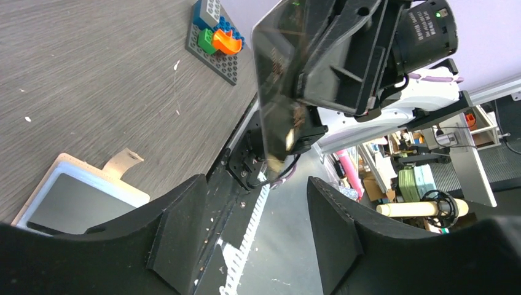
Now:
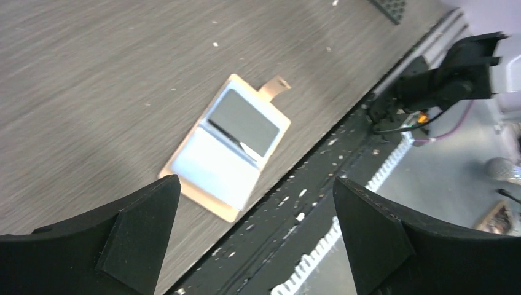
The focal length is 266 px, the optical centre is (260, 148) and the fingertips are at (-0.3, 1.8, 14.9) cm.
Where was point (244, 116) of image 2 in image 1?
[87, 204]
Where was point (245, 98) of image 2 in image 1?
[84, 181]
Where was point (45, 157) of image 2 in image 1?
out of view
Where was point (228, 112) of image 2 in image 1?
[60, 205]
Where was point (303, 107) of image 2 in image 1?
[162, 176]
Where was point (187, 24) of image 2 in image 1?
out of view
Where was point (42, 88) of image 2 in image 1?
out of view
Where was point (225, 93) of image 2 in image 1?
[53, 180]
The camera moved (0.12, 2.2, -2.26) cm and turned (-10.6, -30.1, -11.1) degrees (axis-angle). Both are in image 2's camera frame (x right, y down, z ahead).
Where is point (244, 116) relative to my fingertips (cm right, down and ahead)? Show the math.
Same point in image 1: (87, 204)
Lens distortion: small
Without the rotation = (87, 204) rotated by (10.6, 30.1, 11.1) degrees = (245, 132)
Disparity in y = 132 − 116 = 16 px
Pixels from centre = 132 − 148 = -16 px
Depth = (focal length × move down − pixels from centre × move ahead) / disparity = (266 × 2.2 − (-16) × (-2.26)) / 16 = (585.2 − 36.16) / 16 = 549.04 / 16 = 34.3 cm
Right of the camera = (x − centre x) × depth / focal length = (244 − 260) × 34.3 / 266 = -2.1 cm
Down from the camera = (y − centre y) × depth / focal length = (116 − 148) × 34.3 / 266 = -4.1 cm
From the fingertips = (right, down, depth) − fingertips = (-2.1, -4.1, 34.3) − (-0.3, 1.8, 14.9) = (-1.8, -5.9, 19.4) cm
Between the fingers? no
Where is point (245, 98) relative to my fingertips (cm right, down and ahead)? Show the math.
Same point in image 1: (84, 181)
Lens distortion: small
Without the rotation = (84, 181) rotated by (10.6, 30.1, 11.1) degrees = (246, 113)
Disparity in y = 113 − 98 = 15 px
Pixels from centre = 113 − 148 = -35 px
Depth = (focal length × move down − pixels from centre × move ahead) / disparity = (266 × 2.2 − (-35) × (-2.26)) / 15 = (585.2 − 79.1) / 15 = 506.1 / 15 = 33.7 cm
Right of the camera = (x − centre x) × depth / focal length = (245 − 260) × 33.7 / 266 = -1.9 cm
Down from the camera = (y − centre y) × depth / focal length = (98 − 148) × 33.7 / 266 = -6.3 cm
From the fingertips = (right, down, depth) − fingertips = (-1.9, -6.3, 33.7) − (-0.3, 1.8, 14.9) = (-1.6, -8.1, 18.8) cm
Between the fingers? no
